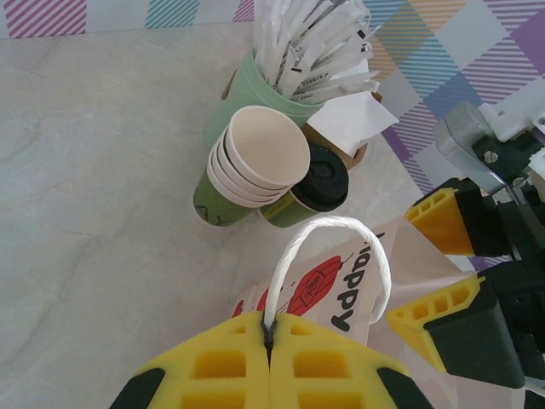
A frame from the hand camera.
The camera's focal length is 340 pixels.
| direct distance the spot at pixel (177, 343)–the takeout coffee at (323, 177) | 9.6 inches |
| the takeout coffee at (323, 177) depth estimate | 15.2 inches |
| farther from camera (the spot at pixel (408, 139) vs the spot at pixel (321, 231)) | The spot at pixel (408, 139) |
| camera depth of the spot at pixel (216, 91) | 20.7 inches |
